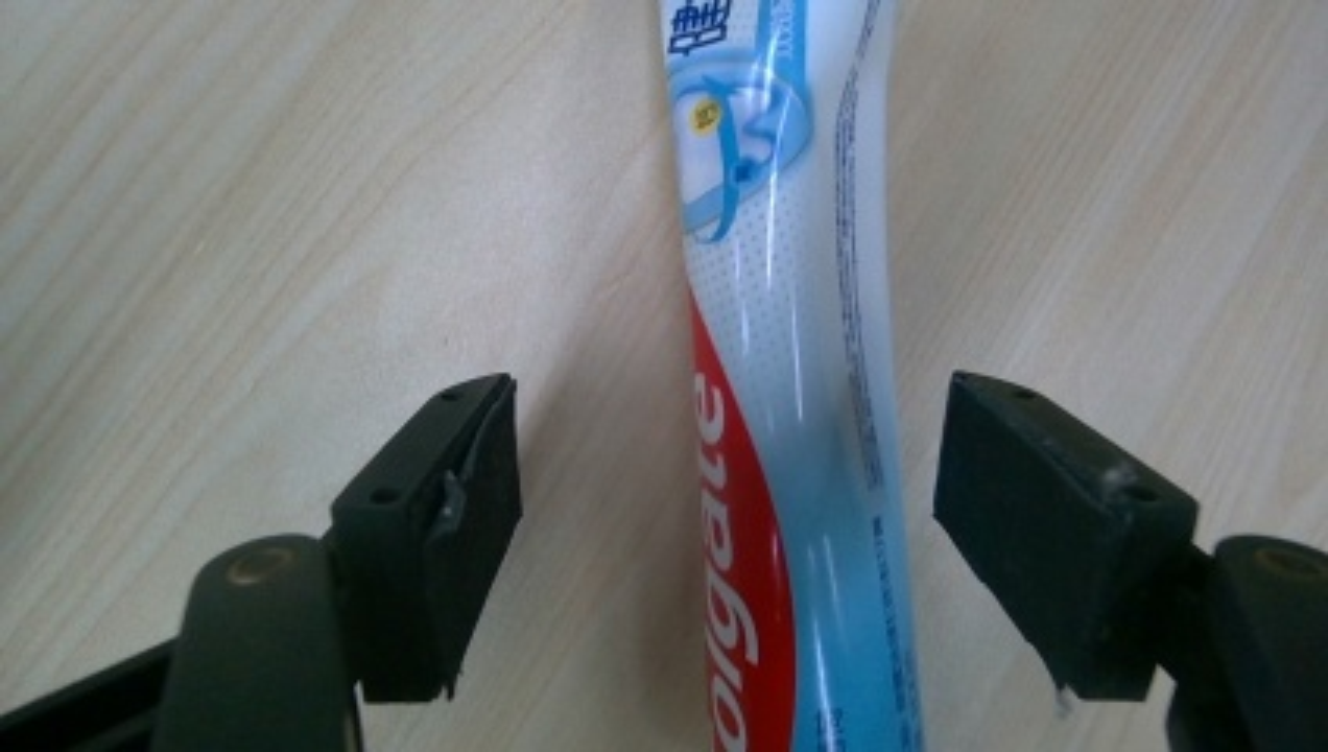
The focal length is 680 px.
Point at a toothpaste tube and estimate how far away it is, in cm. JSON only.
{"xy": [778, 64], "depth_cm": 10.2}
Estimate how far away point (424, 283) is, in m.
0.130
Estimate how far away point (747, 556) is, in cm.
10.4
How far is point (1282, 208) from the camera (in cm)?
15.5
